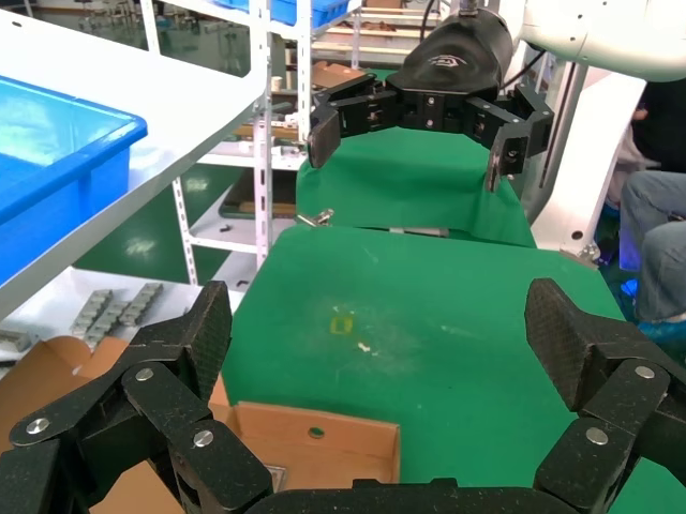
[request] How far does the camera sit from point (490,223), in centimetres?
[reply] About 134.2 centimetres
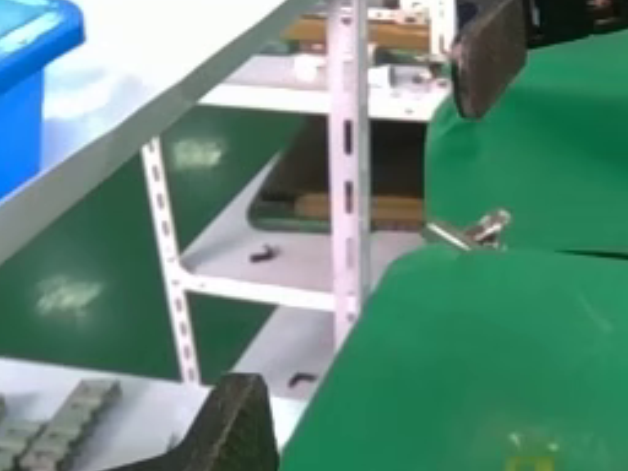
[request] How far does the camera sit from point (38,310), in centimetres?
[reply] About 233.0 centimetres
